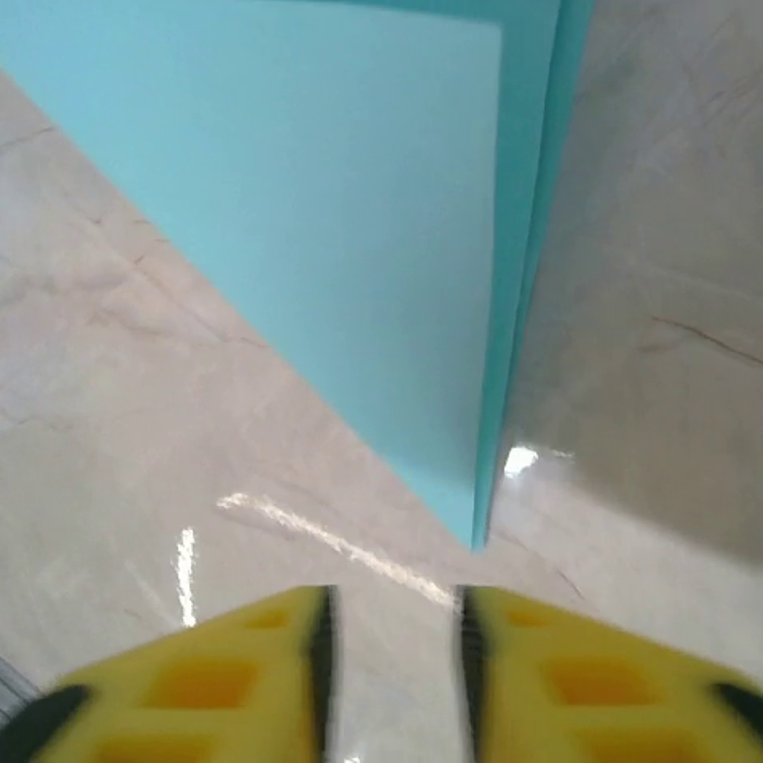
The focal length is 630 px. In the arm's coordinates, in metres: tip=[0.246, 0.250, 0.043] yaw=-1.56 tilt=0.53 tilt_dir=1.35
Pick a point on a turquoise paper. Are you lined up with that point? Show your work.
Turquoise paper: pixel (315, 143)
Where the gripper would land: (482, 512)
Offset right in the image ≈ -0.032 m
Offset up in the image ≈ 0.066 m
Image right, in the arm's axes = (cos(yaw), sin(yaw)) = (cos(-1.56), sin(-1.56)) = (0.011, -1.000)
Image up, in the arm's axes = (-sin(yaw), cos(yaw)) = (1.000, 0.011)
Move = offset right · image right + offset up · image up = -0.032 · (0.011, -1.000) + 0.066 · (1.000, 0.011) = (0.066, 0.033) m
New position = tip + move = (0.246, 0.250) + (0.066, 0.033) = (0.312, 0.283) m
Length of the move = √(0.066² + 0.033²) = 0.074 m
Lined up (within 0.02 m)? 0.074 ≥ 0.02, so no
